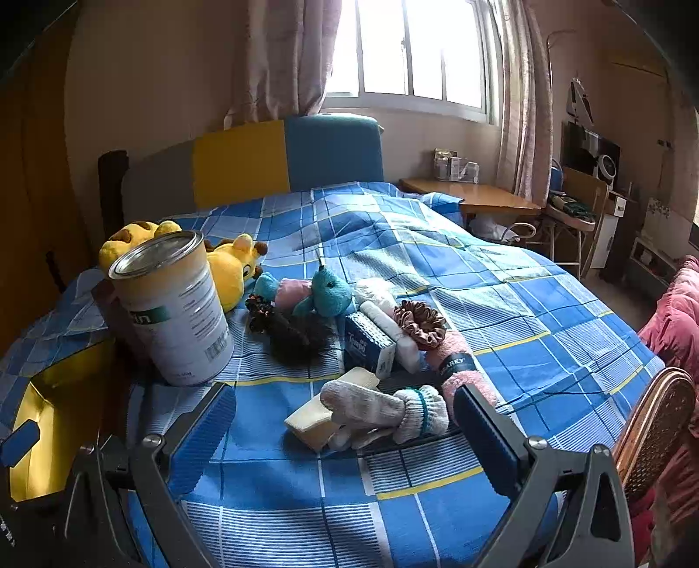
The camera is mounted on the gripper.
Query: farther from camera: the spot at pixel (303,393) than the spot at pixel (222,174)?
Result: No
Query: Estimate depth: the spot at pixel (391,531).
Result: It's about 156 mm away.
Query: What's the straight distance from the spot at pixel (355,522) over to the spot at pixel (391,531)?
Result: About 31 mm.
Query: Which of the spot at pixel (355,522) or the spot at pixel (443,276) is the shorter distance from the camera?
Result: The spot at pixel (355,522) is closer to the camera.
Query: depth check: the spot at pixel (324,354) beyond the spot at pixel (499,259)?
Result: No
